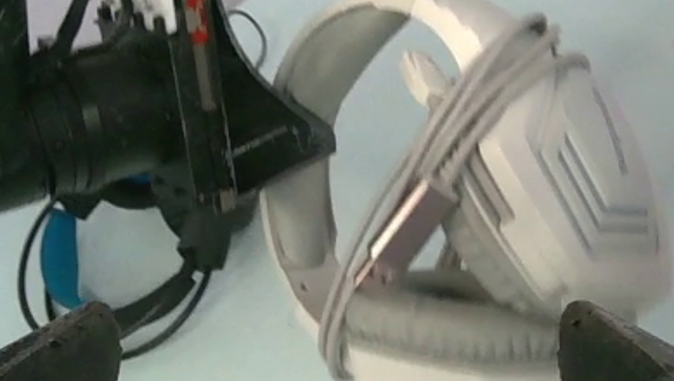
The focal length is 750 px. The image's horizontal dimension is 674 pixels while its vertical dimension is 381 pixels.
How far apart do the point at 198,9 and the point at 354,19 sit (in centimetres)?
7.0

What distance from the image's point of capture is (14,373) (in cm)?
10.4

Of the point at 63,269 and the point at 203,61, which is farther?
the point at 63,269

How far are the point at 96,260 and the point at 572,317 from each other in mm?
582

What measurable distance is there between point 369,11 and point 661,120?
1.204 feet

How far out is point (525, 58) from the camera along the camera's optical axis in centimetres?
27.2

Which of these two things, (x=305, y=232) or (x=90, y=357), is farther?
(x=305, y=232)

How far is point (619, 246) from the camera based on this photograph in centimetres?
26.2

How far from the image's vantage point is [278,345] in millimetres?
558

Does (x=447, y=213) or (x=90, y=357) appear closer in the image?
(x=90, y=357)

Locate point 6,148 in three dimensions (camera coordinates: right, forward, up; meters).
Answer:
(-0.123, 0.277, 0.016)

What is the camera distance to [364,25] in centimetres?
33.7

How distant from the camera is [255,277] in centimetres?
60.2

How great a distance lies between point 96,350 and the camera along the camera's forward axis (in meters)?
0.13

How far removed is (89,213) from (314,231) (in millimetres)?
356

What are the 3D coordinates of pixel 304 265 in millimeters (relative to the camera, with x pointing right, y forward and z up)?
(-17, 385, -39)

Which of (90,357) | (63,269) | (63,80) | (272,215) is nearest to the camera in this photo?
(90,357)

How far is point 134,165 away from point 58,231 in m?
0.36

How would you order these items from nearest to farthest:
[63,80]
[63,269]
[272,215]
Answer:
1. [63,80]
2. [272,215]
3. [63,269]

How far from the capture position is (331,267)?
391mm

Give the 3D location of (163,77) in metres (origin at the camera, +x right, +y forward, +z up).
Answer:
(-0.073, 0.317, 0.047)

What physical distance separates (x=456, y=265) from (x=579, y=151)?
0.06 metres

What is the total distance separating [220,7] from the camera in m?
0.32
